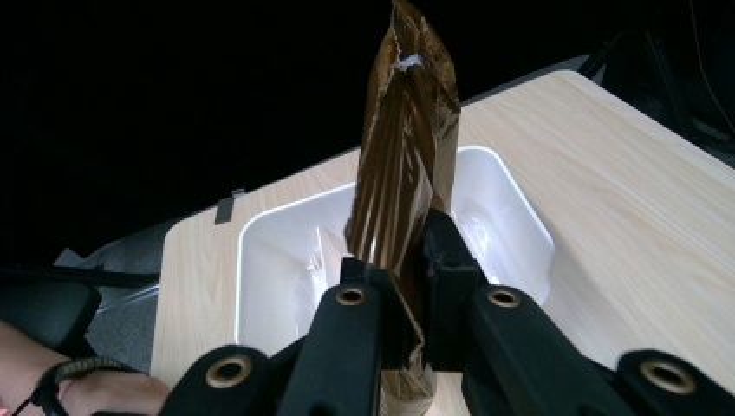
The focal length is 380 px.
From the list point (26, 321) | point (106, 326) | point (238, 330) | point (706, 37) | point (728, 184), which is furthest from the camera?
point (106, 326)

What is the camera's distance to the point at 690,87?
1.120m

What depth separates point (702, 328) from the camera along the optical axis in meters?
0.280

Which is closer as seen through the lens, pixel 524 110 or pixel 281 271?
pixel 281 271

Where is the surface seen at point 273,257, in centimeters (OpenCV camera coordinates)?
(-9.1, 4.8, 36.6)

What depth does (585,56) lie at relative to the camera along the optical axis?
4.276 ft

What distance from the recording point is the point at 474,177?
35.4cm

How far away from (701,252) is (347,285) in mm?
375

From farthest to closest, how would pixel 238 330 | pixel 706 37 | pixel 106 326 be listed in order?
pixel 106 326 > pixel 706 37 > pixel 238 330

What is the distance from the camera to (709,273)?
0.305m

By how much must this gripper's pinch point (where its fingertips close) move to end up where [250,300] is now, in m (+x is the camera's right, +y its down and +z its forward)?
(-0.104, 0.070, 0.196)

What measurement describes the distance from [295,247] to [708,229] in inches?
14.76

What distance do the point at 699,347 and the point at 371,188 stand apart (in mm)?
331

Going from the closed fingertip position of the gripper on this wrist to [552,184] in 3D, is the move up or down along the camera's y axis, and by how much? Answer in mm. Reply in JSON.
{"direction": "up", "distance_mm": 31}

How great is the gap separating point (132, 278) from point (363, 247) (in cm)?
149.8

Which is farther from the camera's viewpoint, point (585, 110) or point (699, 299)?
point (585, 110)

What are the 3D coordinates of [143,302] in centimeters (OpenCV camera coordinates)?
(-78.7, 33.4, 131.7)

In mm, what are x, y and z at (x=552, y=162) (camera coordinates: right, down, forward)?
(208, -51, 422)

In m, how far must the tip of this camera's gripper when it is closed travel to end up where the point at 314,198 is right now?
0.236

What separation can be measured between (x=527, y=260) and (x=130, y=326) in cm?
137.9

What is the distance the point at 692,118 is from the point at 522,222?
1255 millimetres

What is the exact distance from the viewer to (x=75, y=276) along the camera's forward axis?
1.222 meters

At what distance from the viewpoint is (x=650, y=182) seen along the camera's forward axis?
0.372 m

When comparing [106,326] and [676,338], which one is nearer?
[676,338]

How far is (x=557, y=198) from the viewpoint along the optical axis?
38.9cm

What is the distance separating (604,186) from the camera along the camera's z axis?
0.384m

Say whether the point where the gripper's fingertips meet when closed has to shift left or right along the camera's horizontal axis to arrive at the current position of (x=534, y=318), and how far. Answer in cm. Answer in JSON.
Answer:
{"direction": "right", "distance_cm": 2.0}
